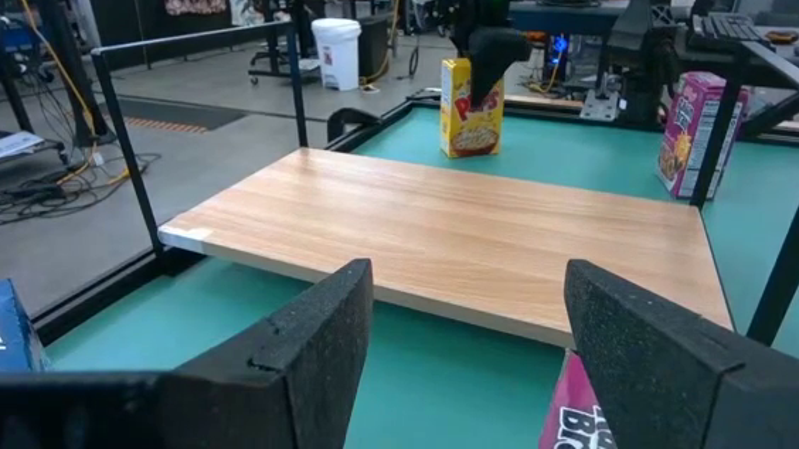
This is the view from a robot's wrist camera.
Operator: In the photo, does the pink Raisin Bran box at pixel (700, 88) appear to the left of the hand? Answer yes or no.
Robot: No.
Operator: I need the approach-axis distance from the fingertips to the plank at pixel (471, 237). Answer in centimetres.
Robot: 22.1 centimetres.
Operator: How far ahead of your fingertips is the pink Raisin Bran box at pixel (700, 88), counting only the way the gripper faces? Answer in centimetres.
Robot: 35.0 centimetres.
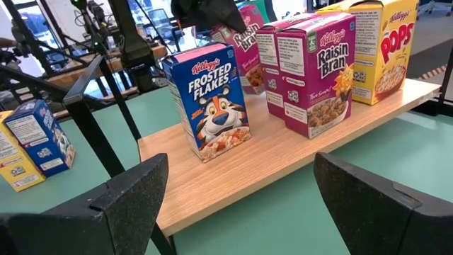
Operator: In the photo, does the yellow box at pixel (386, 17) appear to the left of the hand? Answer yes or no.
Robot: No.
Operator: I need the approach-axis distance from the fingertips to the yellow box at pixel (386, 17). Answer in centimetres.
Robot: 17.4 centimetres.
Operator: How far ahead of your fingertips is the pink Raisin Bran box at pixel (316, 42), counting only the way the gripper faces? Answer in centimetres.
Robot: 13.7 centimetres.
